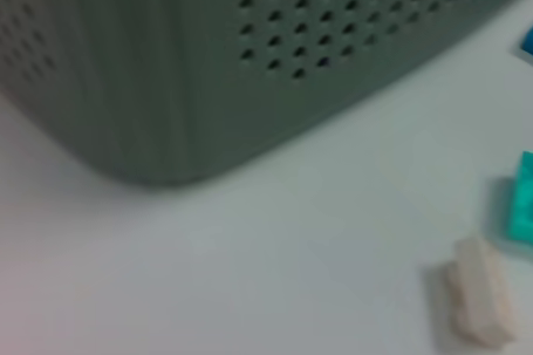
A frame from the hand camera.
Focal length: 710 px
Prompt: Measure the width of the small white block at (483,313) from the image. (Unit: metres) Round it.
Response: 0.02 m.

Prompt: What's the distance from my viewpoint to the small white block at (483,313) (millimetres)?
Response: 219 mm.

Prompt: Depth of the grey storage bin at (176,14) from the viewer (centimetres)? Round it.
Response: 19 cm.

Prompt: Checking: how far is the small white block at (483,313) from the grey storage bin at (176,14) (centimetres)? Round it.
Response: 13 cm.

